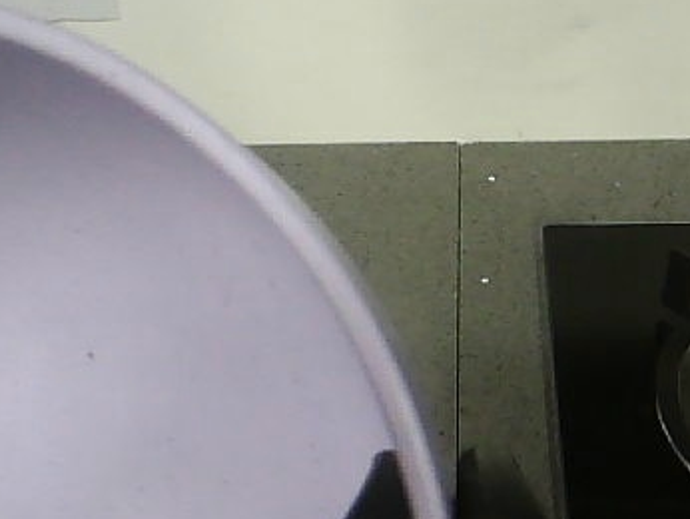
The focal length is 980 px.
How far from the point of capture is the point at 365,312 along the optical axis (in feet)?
0.338

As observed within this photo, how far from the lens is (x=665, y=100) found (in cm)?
74.0

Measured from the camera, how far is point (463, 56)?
735 millimetres

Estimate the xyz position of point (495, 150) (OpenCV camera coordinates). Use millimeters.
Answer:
(117, -84, 762)

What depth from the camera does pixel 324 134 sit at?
0.793 meters

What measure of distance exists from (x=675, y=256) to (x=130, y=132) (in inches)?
22.24

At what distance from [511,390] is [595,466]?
0.074m

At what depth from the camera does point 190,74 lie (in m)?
0.770

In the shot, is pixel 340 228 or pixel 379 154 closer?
pixel 340 228

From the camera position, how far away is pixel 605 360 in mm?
590

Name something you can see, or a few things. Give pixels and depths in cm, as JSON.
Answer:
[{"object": "lavender bowl", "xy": [70, 430], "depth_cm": 16.3}]

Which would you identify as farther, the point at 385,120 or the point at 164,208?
the point at 385,120

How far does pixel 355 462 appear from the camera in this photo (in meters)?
0.140

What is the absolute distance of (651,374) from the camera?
1.889 feet

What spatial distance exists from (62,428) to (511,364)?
0.465 meters

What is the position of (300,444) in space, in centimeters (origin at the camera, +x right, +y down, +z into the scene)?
(-0.6, 2.7, 14.5)

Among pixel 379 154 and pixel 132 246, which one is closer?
pixel 132 246

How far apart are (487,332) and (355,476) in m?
0.493
